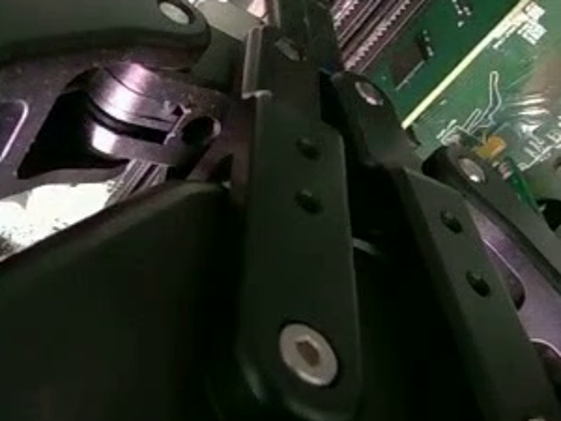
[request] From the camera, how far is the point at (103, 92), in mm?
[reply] That's 113 mm.
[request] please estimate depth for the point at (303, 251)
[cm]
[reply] Its depth is about 8.3 cm.
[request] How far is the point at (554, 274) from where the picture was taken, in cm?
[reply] 11.8 cm or so.
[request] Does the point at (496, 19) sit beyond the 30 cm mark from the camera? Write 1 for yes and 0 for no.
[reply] 0
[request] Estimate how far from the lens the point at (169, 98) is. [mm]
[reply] Approximately 117 mm.
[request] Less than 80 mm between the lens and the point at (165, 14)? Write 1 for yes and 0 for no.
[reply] 0
